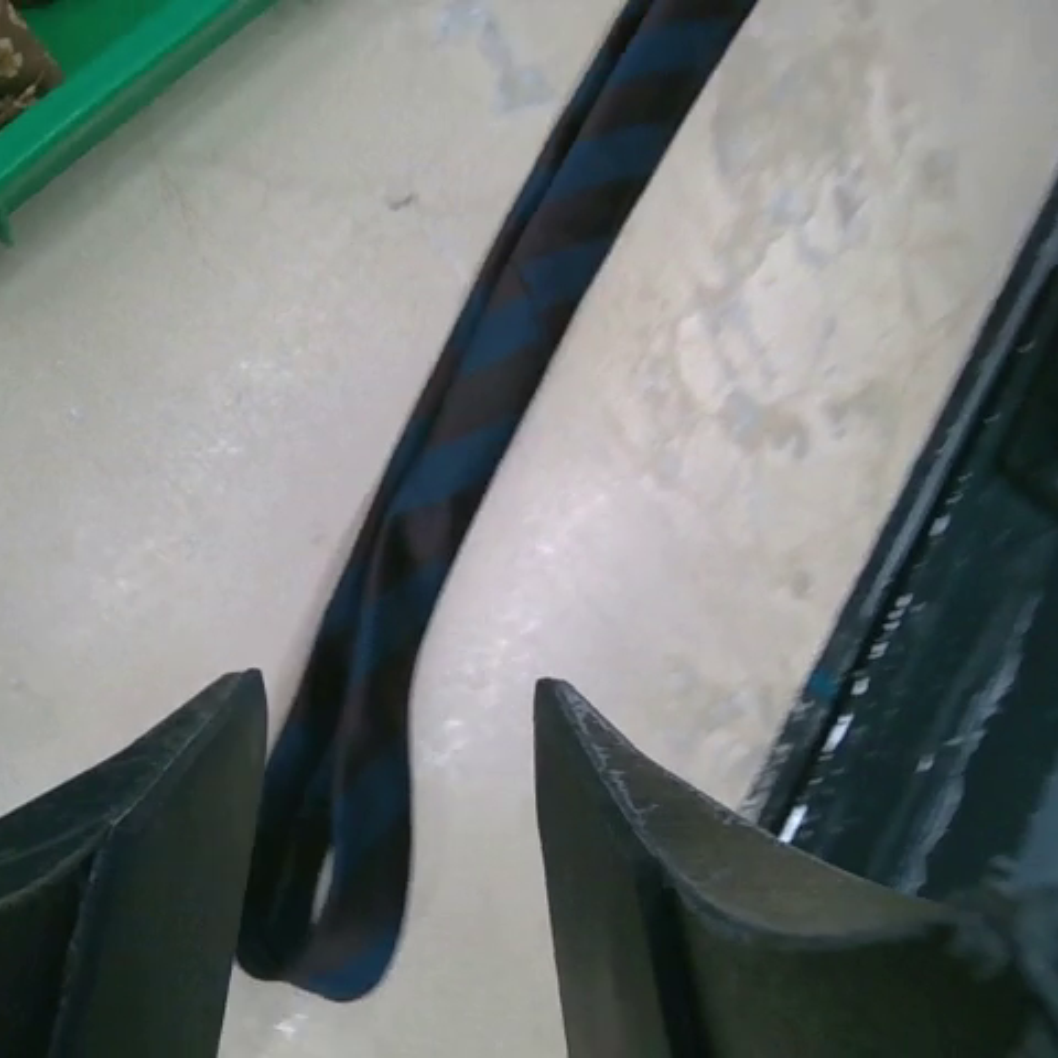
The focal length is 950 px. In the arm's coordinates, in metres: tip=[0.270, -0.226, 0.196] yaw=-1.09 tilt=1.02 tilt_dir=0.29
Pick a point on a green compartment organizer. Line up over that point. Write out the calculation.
Green compartment organizer: at (124, 42)
Where the gripper would land: (254, 682)
Error right in the picture ≈ -0.053 m
Error up in the picture ≈ 0.179 m
Picture right, in the arm's axes = (cos(yaw), sin(yaw)) = (cos(-1.09), sin(-1.09)) = (0.462, -0.887)
Picture up, in the arm's axes = (-sin(yaw), cos(yaw)) = (0.887, 0.462)
Move = error right × picture right + error up × picture up = -0.053 × (0.462, -0.887) + 0.179 × (0.887, 0.462) = (0.134, 0.130) m
Goal = tip + move = (0.270, -0.226) + (0.134, 0.130) = (0.404, -0.096) m
Distance to move = √(0.134² + 0.130²) = 0.187 m
Lined up before moving (within 0.02 m)? 0.187 ≥ 0.02, so no
